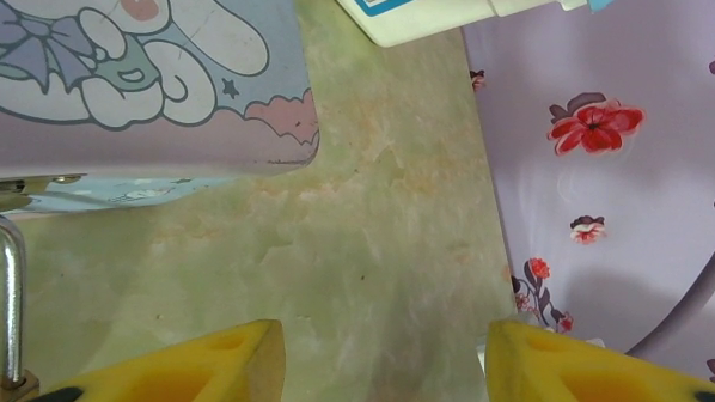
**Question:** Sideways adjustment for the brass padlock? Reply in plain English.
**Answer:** I'd say 9.4 cm left.

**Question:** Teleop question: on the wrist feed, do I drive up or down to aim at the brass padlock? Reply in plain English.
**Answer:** Shift down.

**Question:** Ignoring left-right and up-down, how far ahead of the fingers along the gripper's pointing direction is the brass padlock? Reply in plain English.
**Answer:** That'd be 0.7 cm.

